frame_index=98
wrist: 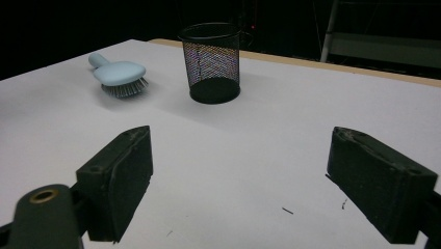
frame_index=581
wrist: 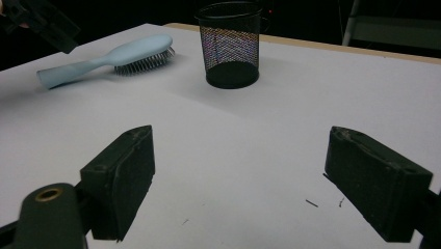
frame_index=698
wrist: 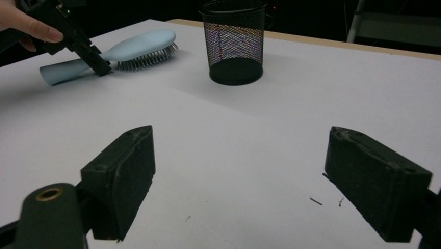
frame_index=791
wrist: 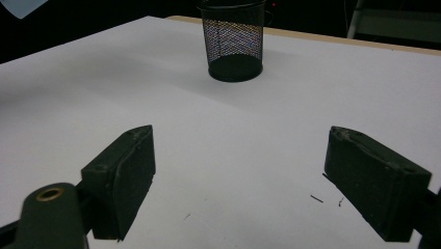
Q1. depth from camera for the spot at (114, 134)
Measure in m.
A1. 0.253 m.

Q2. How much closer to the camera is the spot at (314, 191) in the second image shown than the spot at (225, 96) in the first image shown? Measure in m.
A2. 0.151 m.

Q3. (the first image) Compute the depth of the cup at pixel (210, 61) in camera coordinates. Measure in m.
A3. 0.304 m.

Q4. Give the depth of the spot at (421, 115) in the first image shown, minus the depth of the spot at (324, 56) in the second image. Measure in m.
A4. -0.096 m.

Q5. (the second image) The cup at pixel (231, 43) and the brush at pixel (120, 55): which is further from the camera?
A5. The brush.

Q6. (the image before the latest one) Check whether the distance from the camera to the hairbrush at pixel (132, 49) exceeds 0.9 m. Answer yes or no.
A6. No.

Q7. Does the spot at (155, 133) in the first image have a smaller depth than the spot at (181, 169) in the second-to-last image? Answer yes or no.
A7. No.

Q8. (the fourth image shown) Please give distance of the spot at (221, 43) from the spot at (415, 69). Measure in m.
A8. 0.268 m.

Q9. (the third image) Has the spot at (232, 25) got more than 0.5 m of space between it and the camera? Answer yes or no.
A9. No.

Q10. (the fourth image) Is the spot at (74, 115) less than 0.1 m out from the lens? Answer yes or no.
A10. No.

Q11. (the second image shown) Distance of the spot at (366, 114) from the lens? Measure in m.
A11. 0.258 m.

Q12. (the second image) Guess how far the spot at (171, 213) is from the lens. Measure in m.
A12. 0.182 m.

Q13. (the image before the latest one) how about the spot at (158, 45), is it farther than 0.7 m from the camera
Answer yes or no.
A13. No.

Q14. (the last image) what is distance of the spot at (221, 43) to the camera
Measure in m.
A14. 0.288 m.

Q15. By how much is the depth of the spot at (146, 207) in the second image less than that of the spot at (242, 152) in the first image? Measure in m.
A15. 0.066 m.

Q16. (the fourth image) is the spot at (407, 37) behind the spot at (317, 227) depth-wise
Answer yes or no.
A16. Yes.

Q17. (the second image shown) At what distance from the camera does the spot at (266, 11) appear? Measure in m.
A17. 1.897 m.

